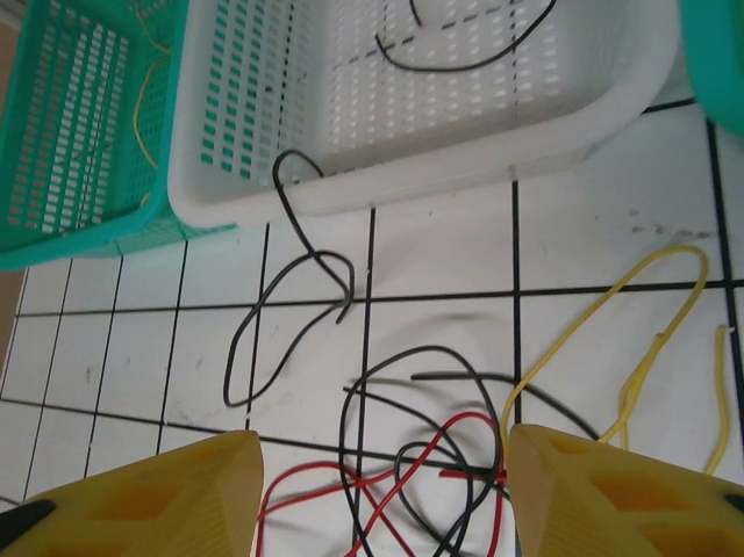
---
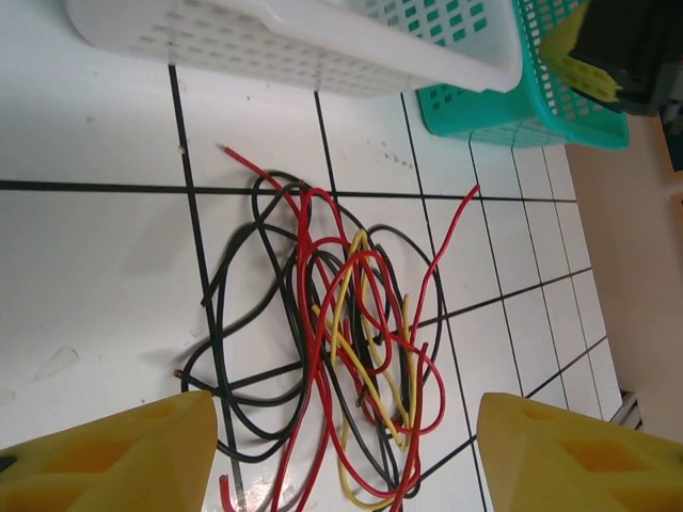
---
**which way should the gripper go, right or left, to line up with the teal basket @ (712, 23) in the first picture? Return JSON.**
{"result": "right"}

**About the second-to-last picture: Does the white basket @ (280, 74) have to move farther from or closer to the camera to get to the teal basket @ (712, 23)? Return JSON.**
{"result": "closer"}

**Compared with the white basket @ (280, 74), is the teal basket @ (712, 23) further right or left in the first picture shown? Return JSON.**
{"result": "right"}

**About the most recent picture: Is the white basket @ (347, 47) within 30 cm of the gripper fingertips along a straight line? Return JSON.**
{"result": true}

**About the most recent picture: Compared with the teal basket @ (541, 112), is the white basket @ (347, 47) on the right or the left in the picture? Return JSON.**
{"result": "left"}

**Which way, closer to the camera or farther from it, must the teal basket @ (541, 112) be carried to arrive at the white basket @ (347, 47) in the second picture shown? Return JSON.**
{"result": "closer"}

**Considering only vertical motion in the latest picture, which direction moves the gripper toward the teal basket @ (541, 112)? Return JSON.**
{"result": "up"}

